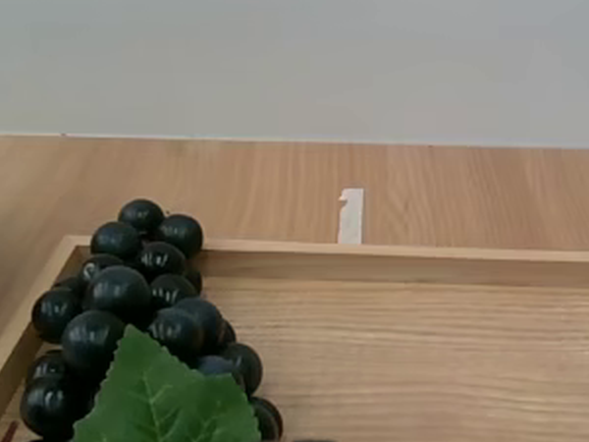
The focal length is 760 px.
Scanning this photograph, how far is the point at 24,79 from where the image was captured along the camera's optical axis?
1.618 ft

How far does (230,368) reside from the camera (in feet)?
0.815

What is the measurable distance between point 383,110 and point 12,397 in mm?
280

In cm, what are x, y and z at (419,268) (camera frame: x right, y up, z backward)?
(5.7, -2.2, -34.1)

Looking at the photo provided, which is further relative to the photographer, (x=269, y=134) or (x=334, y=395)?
(x=269, y=134)

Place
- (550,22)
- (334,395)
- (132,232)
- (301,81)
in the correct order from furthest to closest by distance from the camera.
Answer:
(301,81) → (550,22) → (132,232) → (334,395)

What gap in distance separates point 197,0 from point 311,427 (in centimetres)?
27.7

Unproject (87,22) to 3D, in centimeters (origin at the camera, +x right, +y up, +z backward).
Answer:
(-12.0, 11.6, -46.9)

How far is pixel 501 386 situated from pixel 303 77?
0.823 feet

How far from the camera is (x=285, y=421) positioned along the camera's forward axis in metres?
0.279

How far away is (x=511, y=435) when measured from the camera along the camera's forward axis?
10.54 inches

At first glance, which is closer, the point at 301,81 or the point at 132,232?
the point at 132,232

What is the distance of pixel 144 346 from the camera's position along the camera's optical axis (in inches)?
8.99

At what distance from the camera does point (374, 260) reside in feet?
1.126

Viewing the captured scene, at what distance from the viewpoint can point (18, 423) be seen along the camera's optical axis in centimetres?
28.4

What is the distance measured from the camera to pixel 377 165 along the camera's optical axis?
1.522ft

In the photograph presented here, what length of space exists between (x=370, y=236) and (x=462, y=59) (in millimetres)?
135

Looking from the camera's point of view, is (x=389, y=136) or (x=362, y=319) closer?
(x=362, y=319)

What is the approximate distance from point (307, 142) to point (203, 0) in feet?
0.344

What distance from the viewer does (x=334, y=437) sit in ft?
0.889

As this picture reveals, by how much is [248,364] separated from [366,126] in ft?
0.825

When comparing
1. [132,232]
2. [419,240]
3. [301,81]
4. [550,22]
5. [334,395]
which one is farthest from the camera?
[301,81]

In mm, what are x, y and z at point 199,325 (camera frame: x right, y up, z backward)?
(-31, -35, -257)
